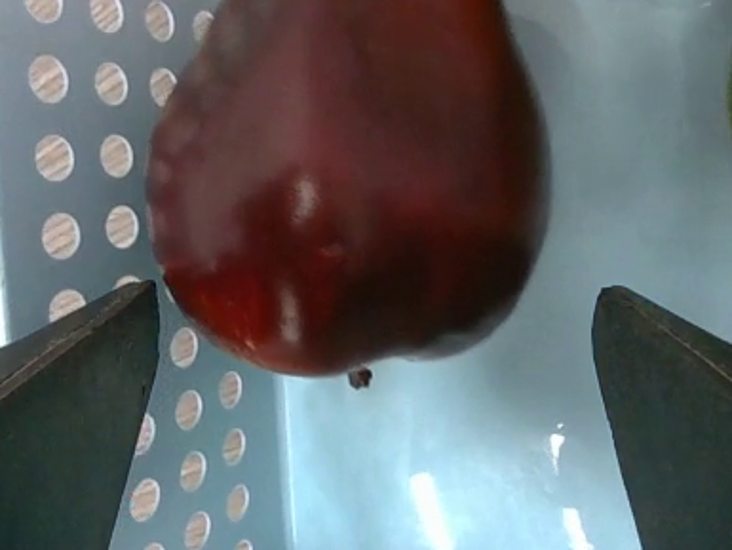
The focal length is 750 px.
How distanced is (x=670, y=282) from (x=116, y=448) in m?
0.116

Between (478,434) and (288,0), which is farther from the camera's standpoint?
(478,434)

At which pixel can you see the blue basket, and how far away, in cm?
(73, 33), 14.0 cm

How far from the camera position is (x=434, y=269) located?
12.1 cm

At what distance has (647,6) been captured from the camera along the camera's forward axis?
0.501 ft

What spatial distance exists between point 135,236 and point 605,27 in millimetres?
111

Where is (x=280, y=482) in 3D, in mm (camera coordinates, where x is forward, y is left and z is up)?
(210, 23, -56)

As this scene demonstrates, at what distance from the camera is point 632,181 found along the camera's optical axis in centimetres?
16.1

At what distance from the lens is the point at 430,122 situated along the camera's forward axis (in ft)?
0.383

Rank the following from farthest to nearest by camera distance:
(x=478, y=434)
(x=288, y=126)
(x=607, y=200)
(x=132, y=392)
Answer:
1. (x=478, y=434)
2. (x=607, y=200)
3. (x=132, y=392)
4. (x=288, y=126)

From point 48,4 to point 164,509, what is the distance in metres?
0.110

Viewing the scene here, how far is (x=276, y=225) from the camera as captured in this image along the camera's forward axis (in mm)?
118

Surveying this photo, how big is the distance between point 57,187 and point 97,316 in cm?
3.1

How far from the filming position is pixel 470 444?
0.615 feet

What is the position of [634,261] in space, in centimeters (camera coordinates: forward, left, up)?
(16.4, -5.9, 0.3)

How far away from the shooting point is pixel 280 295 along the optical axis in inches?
4.77

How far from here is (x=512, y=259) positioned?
0.129 meters

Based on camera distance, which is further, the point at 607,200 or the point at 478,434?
the point at 478,434

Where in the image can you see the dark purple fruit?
(346, 147)
